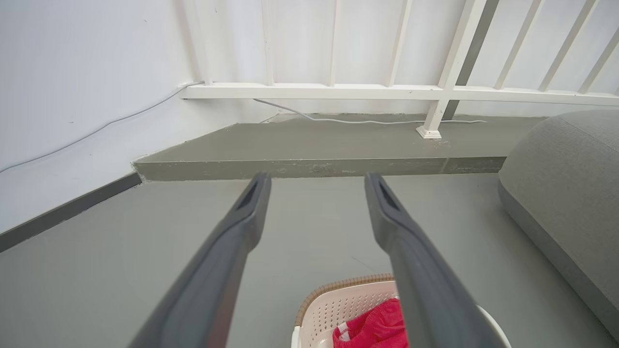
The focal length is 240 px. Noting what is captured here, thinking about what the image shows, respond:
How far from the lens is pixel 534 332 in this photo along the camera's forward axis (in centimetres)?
45.0

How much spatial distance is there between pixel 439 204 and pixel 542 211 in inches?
9.34

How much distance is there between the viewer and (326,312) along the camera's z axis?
0.384 meters

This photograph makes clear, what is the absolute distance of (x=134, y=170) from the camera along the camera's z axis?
0.717 metres

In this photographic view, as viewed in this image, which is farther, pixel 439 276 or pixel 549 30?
pixel 549 30

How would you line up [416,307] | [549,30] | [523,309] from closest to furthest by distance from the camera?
[416,307]
[523,309]
[549,30]

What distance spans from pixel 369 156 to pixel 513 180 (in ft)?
1.254

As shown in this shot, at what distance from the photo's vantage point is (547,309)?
0.482 meters

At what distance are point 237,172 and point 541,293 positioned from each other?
83.2cm

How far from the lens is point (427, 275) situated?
64mm

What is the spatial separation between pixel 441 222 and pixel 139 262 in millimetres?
776

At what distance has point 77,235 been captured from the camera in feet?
1.933

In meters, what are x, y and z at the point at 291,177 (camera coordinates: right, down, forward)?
(-0.059, 0.010, 0.777)

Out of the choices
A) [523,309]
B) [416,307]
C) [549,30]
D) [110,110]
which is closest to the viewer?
[416,307]

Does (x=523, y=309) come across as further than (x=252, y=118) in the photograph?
No

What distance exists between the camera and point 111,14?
499 mm

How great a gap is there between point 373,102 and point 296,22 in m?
0.438

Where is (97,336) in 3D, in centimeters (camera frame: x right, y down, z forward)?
(-40.3, 31.0, 42.8)

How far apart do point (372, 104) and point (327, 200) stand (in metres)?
0.521

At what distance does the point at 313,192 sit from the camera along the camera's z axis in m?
0.737

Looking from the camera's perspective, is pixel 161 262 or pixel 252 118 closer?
pixel 161 262

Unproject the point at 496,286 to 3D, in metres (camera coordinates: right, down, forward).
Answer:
(0.421, 0.254, 0.524)

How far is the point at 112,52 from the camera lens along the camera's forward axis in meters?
0.535
